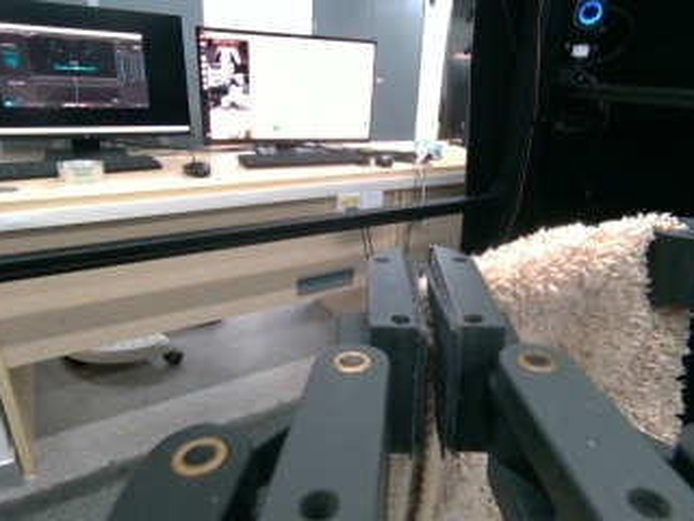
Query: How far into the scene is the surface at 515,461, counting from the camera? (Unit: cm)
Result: around 6.9 cm
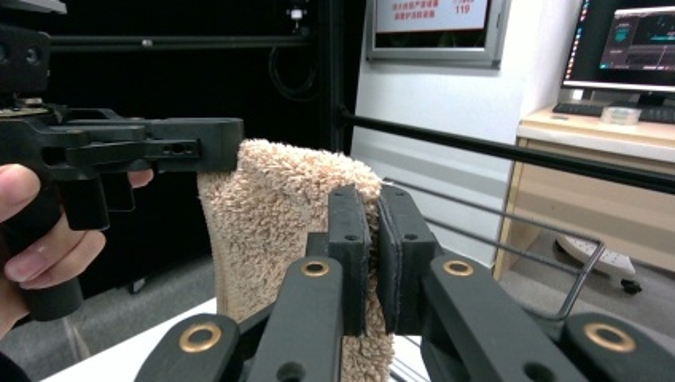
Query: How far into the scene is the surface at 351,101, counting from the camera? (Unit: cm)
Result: around 149.6 cm
